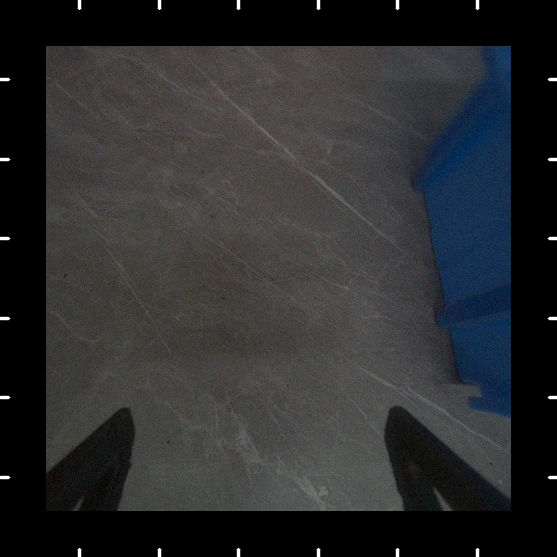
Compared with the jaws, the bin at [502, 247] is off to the right.
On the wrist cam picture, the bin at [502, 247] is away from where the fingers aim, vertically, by 24 mm up.
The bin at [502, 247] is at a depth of 177 mm.
